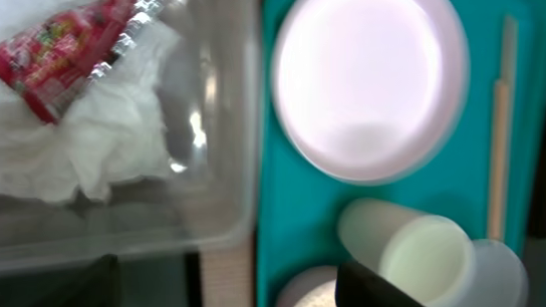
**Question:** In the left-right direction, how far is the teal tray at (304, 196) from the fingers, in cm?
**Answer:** 7.0 cm right to line up with the teal tray at (304, 196).

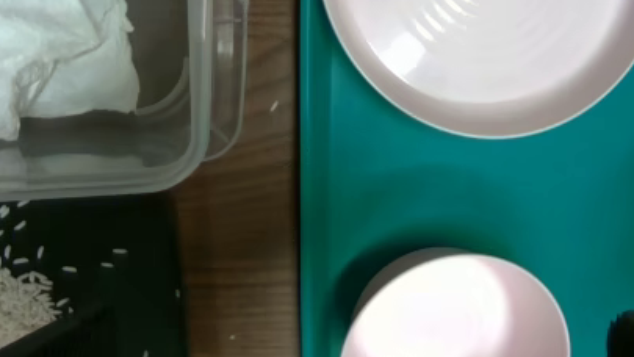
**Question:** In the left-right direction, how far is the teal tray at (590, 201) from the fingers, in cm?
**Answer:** 13.5 cm right to line up with the teal tray at (590, 201).

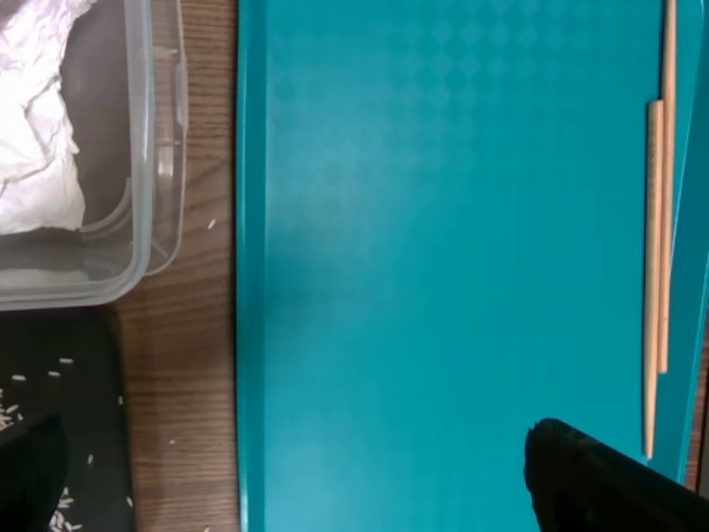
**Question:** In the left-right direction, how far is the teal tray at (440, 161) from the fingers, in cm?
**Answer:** 8.4 cm right to line up with the teal tray at (440, 161).

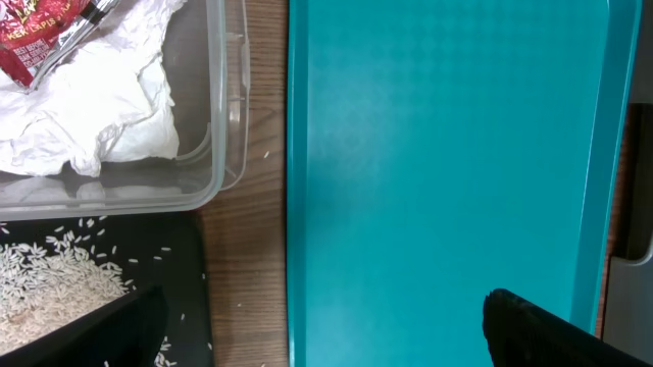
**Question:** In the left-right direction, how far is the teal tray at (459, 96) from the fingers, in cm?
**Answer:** 11.5 cm right to line up with the teal tray at (459, 96).

